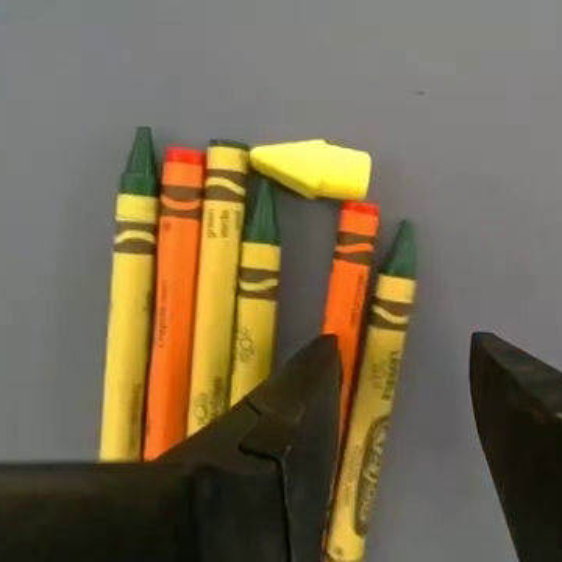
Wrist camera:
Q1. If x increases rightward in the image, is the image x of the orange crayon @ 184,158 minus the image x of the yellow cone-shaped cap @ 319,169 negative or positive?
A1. negative

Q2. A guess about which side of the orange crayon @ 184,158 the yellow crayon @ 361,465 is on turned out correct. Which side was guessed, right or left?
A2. right

